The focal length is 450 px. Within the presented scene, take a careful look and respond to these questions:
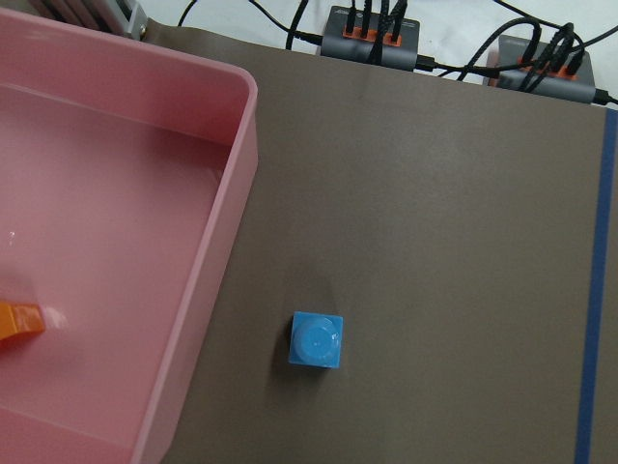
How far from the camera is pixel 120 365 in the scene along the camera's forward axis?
305 mm

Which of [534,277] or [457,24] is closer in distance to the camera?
[534,277]

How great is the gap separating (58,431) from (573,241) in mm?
382

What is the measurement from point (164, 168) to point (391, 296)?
0.191m

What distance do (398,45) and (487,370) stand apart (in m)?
0.309

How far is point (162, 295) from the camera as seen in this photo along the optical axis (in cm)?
31.4

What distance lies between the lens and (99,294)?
0.314 metres

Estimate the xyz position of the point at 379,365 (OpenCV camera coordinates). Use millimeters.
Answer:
(48, 94, 311)

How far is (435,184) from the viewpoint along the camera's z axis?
33.5cm

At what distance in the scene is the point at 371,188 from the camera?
334mm

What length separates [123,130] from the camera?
33.7 cm

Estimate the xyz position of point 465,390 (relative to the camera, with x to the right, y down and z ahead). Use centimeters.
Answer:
(10.8, 11.0, 30.9)

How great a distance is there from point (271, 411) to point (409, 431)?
9.5cm

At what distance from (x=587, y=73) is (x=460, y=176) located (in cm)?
21.9

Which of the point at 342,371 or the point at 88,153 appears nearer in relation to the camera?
the point at 342,371

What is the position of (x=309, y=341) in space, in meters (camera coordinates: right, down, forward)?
(0.000, 0.064, 0.258)

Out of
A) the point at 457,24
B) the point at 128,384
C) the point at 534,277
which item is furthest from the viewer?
the point at 457,24

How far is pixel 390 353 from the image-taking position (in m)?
0.312

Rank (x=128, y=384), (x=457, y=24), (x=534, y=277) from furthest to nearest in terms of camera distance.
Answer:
(x=457, y=24) > (x=534, y=277) > (x=128, y=384)

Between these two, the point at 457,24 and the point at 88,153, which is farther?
the point at 457,24

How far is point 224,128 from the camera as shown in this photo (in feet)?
1.008

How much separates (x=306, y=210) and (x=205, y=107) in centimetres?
10.0

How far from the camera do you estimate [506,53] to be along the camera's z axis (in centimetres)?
44.8
